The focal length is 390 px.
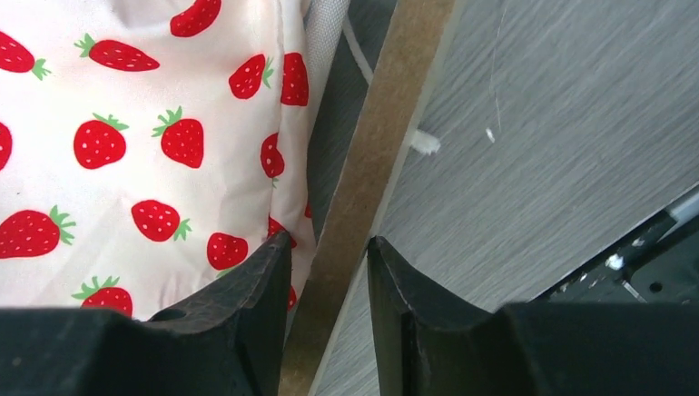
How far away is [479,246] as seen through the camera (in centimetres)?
25.2

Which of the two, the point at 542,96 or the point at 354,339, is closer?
the point at 542,96

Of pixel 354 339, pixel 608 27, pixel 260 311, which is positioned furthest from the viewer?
pixel 354 339

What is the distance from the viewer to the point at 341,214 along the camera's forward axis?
126 millimetres

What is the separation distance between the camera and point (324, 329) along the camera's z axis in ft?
0.437

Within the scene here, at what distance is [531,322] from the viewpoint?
35 millimetres

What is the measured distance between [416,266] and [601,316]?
0.765 ft

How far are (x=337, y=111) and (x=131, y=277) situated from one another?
0.172 meters

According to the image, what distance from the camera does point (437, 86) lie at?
9.10 inches

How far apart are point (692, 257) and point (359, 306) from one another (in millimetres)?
197

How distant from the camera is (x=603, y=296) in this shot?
24.4 centimetres

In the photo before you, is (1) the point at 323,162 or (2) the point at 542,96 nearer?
(2) the point at 542,96

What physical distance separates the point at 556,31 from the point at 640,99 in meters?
0.058

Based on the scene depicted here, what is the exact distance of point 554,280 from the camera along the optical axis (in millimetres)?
248

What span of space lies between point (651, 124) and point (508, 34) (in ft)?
0.297

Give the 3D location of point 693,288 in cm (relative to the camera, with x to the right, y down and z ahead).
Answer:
(19.1, 5.0, 22.3)

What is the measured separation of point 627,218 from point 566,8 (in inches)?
4.81

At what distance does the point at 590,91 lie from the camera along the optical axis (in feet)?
0.707

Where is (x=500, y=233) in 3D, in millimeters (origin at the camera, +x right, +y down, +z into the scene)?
(94, 22, 247)

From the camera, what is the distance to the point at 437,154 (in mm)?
242

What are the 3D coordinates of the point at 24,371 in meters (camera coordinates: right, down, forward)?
(-0.026, 0.014, 0.031)

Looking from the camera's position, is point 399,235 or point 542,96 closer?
point 542,96

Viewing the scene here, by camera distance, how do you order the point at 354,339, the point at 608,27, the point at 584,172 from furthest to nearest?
the point at 354,339 > the point at 584,172 > the point at 608,27
